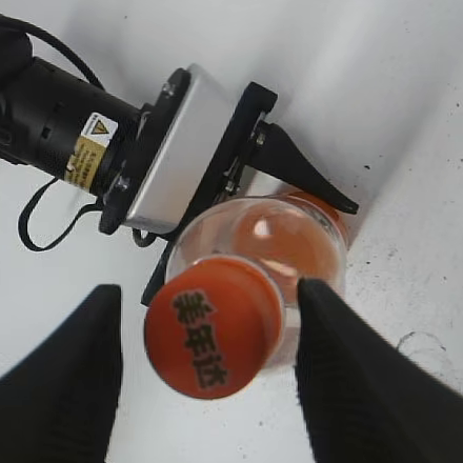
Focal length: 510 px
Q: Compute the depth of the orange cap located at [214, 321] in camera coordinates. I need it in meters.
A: 0.112 m from the camera.
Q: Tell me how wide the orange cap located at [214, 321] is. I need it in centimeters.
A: Around 3.3 cm across.
